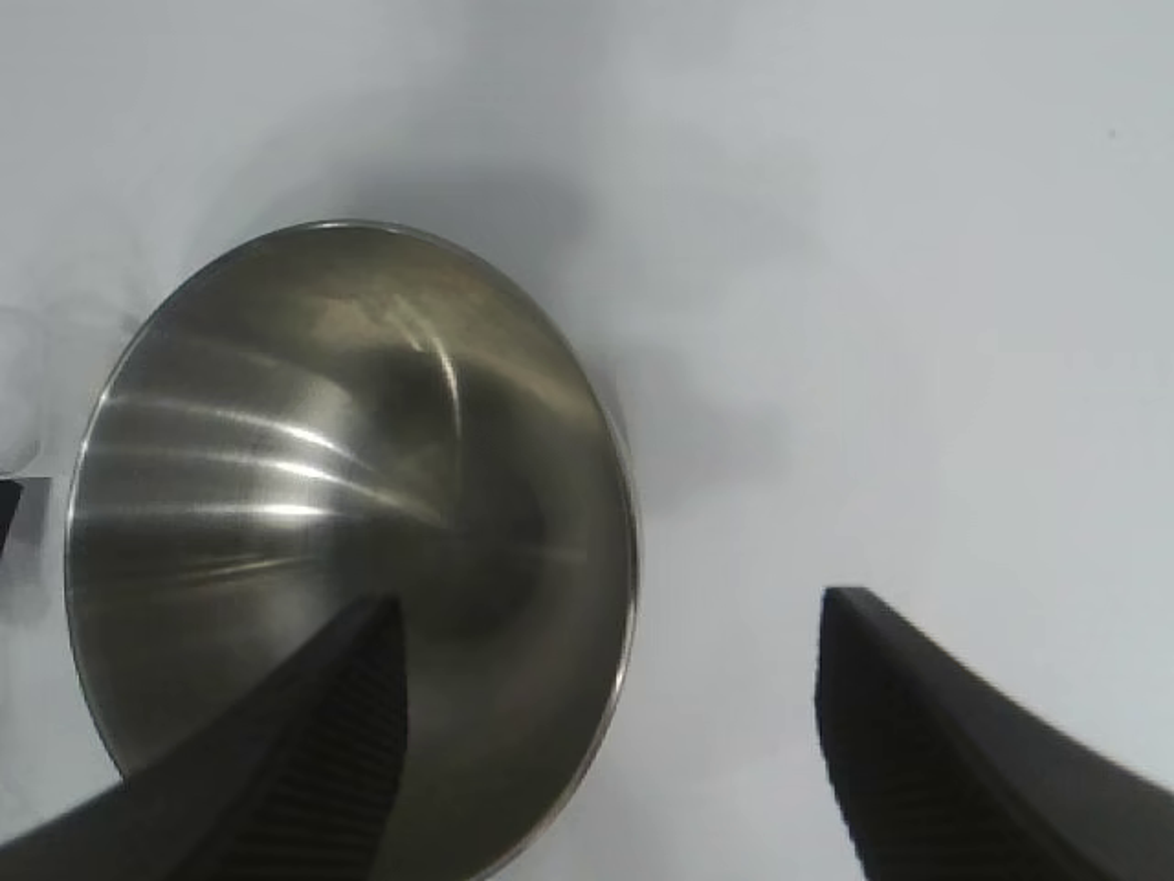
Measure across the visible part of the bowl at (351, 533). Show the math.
True size ~ 18.6 cm
Opposite edges: (89, 424), (630, 652)
Size in pixels = sqrt((630 - 89)**2 + (652 - 424)**2) = 587 px
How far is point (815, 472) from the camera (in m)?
0.326
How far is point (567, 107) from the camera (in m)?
0.374
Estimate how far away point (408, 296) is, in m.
0.320
